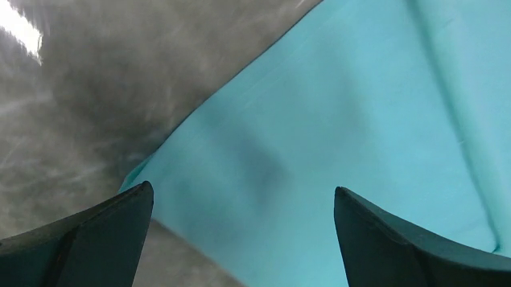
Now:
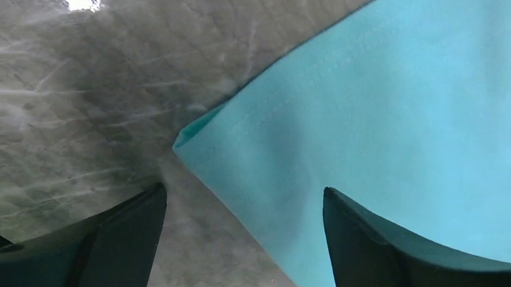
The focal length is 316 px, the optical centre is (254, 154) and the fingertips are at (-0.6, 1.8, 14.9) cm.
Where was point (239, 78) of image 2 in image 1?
[165, 129]
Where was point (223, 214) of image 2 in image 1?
[175, 241]
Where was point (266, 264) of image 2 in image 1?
[227, 278]
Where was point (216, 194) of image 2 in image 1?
[165, 225]
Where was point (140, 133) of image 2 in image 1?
[92, 184]
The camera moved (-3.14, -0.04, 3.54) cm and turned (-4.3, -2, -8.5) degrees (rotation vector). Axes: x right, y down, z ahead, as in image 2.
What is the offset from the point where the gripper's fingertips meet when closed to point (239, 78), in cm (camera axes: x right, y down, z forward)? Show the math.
Match in image 1: (165, 129)
Lens distortion: small
Corrected for the turn = (165, 129) rotated by (4.3, 2, 8.5) degrees = (182, 93)
Disparity in x = 182 - 239 = -57 px
Pixels from centre = 182 - 254 = -72 px
Depth = (focal length · move right - pixels from centre · move ahead) / disparity = (316 · (-3.14) - (-72) · 3.54) / (-57) = (-992.24 - (-254.88)) / (-57) = -737.36 / (-57) = 12.9 cm
Right of the camera = (x - centre x) · depth / focal length = (239 - 254) · 12.9 / 316 = -0.6 cm
Down from the camera = (y - centre y) · depth / focal length = (78 - 154) · 12.9 / 316 = -3.1 cm
Offset = (right, down, depth) - fingertips = (-0.6, -3.1, 12.9) - (-0.6, 1.8, 14.9) = (0.0, -4.9, -2.0) cm
Would the fingertips close on that exact spot? no
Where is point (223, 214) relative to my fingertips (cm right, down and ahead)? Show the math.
Match in image 1: (175, 241)
Lens distortion: small
Corrected for the turn = (175, 241) rotated by (4.3, 2, 8.5) degrees = (178, 204)
Disparity in x = 178 - 223 = -45 px
Pixels from centre = 178 - 254 = -76 px
Depth = (focal length · move right - pixels from centre · move ahead) / disparity = (316 · (-3.14) - (-76) · 3.54) / (-45) = (-992.24 - (-269.04)) / (-45) = -723.2 / (-45) = 16.1 cm
Right of the camera = (x - centre x) · depth / focal length = (223 - 254) · 16.1 / 316 = -1.6 cm
Down from the camera = (y - centre y) · depth / focal length = (214 - 154) · 16.1 / 316 = 3.1 cm
Offset = (right, down, depth) - fingertips = (-1.6, 3.1, 16.1) - (-0.6, 1.8, 14.9) = (-1.0, 1.3, 1.2) cm
Would the fingertips close on that exact spot? maybe
